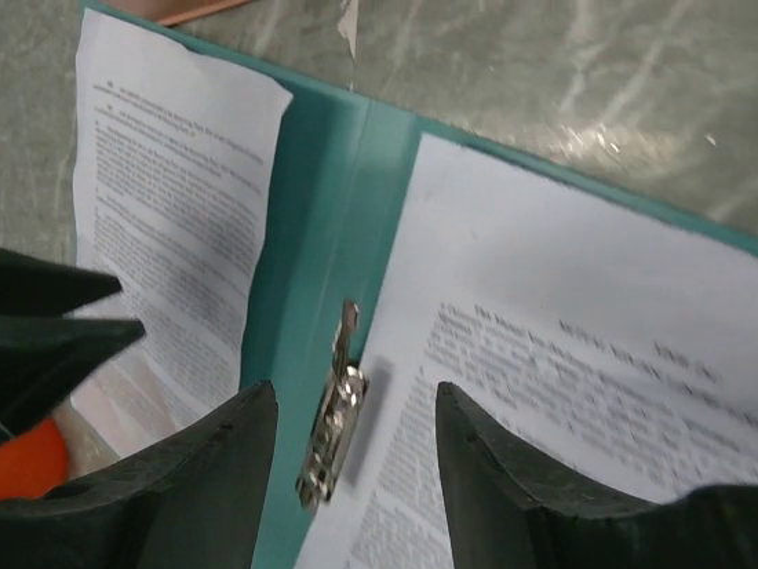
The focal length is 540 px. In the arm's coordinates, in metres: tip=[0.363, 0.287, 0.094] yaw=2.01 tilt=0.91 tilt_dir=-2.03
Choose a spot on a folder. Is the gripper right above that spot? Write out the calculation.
Folder: at (349, 145)
Spot straight below the gripper: (481, 345)
Gap right in the picture ≈ -0.063 m
Gap up in the picture ≈ 0.076 m
Picture right, in the arm's axes = (cos(yaw), sin(yaw)) = (cos(2.01), sin(2.01)) = (-0.425, 0.905)
Picture up, in the arm's axes = (-sin(yaw), cos(yaw)) = (-0.905, -0.425)
Move = gap right · picture right + gap up · picture up = -0.063 · (-0.425, 0.905) + 0.076 · (-0.905, -0.425) = (-0.042, -0.089) m
New position = tip + move = (0.363, 0.287) + (-0.042, -0.089) = (0.321, 0.198) m
Distance to move = √((-0.042)² + (-0.089)²) = 0.098 m
Lined up (within 0.02 m)? 0.098 ≥ 0.02, so no
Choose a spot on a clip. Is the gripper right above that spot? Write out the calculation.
Clip: at (345, 389)
Spot straight below the gripper: (481, 345)
Gap right in the picture ≈ -0.054 m
Gap up in the picture ≈ -0.025 m
Picture right, in the arm's axes = (cos(yaw), sin(yaw)) = (cos(2.01), sin(2.01)) = (-0.425, 0.905)
Picture up, in the arm's axes = (-sin(yaw), cos(yaw)) = (-0.905, -0.425)
Move = gap right · picture right + gap up · picture up = -0.054 · (-0.425, 0.905) + (-0.025) · (-0.905, -0.425) = (0.046, -0.038) m
New position = tip + move = (0.363, 0.287) + (0.046, -0.038) = (0.409, 0.249) m
Distance to move = √(0.046² + (-0.038)²) = 0.060 m
Lined up (within 0.02 m)? 0.060 ≥ 0.02, so no
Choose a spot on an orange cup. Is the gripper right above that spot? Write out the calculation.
Orange cup: at (18, 469)
Spot straight below the gripper: (481, 345)
Gap right in the picture ≈ -0.389 m
Gap up in the picture ≈ -0.158 m
Picture right, in the arm's axes = (cos(yaw), sin(yaw)) = (cos(2.01), sin(2.01)) = (-0.425, 0.905)
Picture up, in the arm's axes = (-sin(yaw), cos(yaw)) = (-0.905, -0.425)
Move = gap right · picture right + gap up · picture up = -0.389 · (-0.425, 0.905) + (-0.158) · (-0.905, -0.425) = (0.308, -0.285) m
New position = tip + move = (0.363, 0.287) + (0.308, -0.285) = (0.671, 0.002) m
Distance to move = √(0.308² + (-0.285)²) = 0.420 m
Lined up (within 0.02 m)? 0.420 ≥ 0.02, so no
